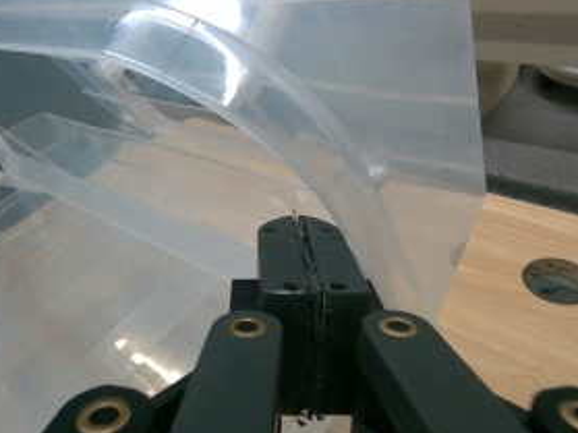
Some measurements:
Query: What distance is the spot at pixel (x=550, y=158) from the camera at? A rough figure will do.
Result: The distance between the lens and the spot at pixel (x=550, y=158) is 143 cm.
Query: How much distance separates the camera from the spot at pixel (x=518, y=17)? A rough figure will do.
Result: From the viewpoint of this photo, the spot at pixel (x=518, y=17) is 122 cm away.
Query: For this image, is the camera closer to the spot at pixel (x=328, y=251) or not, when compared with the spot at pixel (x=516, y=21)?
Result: Yes
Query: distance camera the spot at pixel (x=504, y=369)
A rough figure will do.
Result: The spot at pixel (x=504, y=369) has a depth from the camera of 31 cm.
